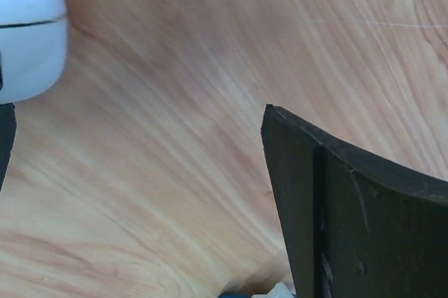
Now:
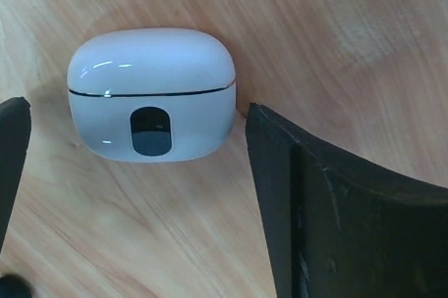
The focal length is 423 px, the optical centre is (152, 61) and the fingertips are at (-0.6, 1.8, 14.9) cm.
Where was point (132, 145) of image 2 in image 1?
out of view
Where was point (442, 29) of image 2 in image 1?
out of view
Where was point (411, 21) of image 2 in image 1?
out of view
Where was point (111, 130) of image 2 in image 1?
out of view
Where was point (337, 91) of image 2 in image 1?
out of view
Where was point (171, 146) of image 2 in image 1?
[2, 85]
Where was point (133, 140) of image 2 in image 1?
out of view
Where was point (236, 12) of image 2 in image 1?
out of view
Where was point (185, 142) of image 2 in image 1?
[18, 80]
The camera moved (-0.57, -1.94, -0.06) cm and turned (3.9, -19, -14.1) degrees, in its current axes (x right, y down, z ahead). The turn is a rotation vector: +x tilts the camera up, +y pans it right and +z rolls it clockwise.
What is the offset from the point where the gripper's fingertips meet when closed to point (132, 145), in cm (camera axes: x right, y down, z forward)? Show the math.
Same point in image 1: out of view, so can't triangulate
Estimated depth ≈ 13.2 cm
Right of the camera = (x - centre x) · depth / focal length = (132 - 152) · 13.2 / 423 = -0.6 cm
Down from the camera = (y - centre y) · depth / focal length = (145 - 61) · 13.2 / 423 = 2.6 cm
Offset = (right, down, depth) - fingertips = (-0.6, 2.6, 13.2) - (-0.6, 1.8, 14.9) = (0.0, 0.8, -1.7) cm
Between the fingers? yes
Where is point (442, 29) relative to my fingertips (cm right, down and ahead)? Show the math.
Same point in image 1: out of view, so can't triangulate
Estimated depth ≈ 13.6 cm
Right of the camera = (x - centre x) · depth / focal length = (442 - 152) · 13.6 / 423 = 9.3 cm
Down from the camera = (y - centre y) · depth / focal length = (29 - 61) · 13.6 / 423 = -1.0 cm
Offset = (right, down, depth) - fingertips = (9.3, -1.0, 13.6) - (-0.6, 1.8, 14.9) = (9.9, -2.8, -1.3) cm
Between the fingers? no
